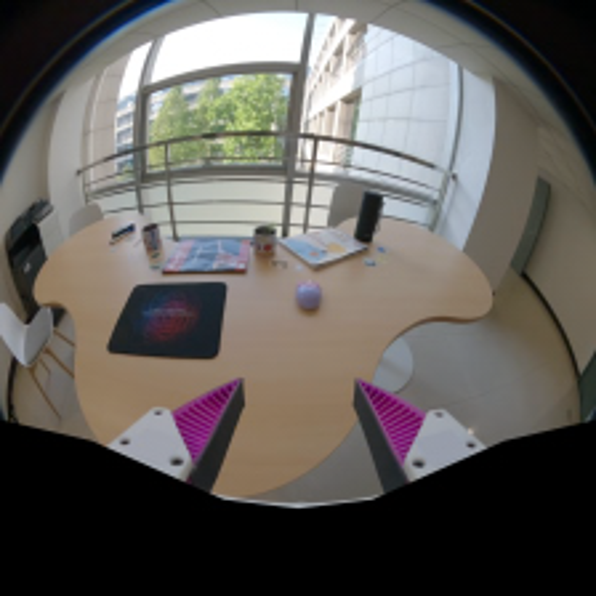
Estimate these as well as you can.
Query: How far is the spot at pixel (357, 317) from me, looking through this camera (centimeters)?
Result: 57.2 cm
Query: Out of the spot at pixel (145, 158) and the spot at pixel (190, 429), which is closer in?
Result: the spot at pixel (190, 429)
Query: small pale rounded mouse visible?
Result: yes
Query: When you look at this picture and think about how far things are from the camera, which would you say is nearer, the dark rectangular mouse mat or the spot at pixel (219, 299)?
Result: the dark rectangular mouse mat
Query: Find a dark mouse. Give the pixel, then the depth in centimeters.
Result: no dark mouse in this image
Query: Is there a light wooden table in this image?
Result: yes
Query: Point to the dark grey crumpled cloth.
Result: not in view
